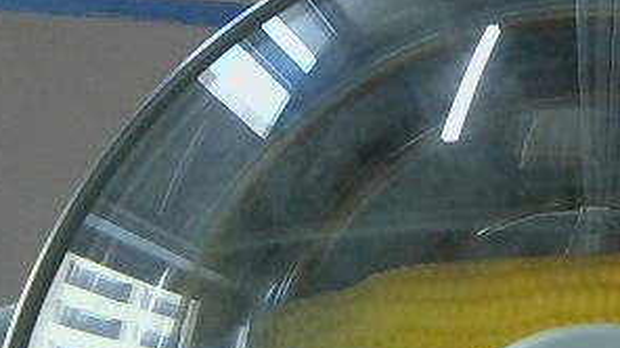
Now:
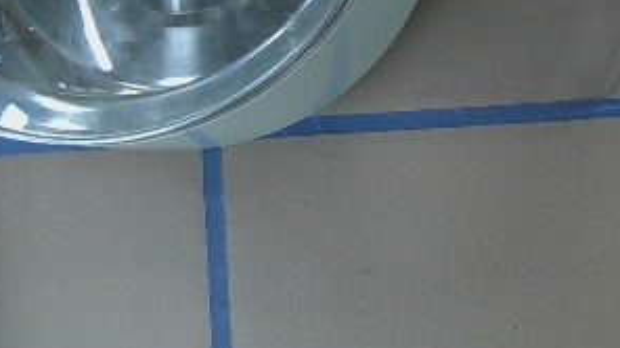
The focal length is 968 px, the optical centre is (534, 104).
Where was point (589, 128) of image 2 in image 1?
out of view
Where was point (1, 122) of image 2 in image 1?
out of view
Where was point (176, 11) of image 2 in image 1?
out of view
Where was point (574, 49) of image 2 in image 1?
out of view
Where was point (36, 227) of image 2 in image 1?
out of view
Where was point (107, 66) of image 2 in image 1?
out of view
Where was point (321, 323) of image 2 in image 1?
out of view
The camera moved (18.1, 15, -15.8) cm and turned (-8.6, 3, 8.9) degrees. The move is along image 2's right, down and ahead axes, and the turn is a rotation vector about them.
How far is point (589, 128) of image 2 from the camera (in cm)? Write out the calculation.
In image 1: out of view, so can't triangulate
Depth ≈ 49.4 cm
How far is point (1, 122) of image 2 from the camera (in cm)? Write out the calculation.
In image 1: out of view, so can't triangulate
Depth ≈ 36.7 cm
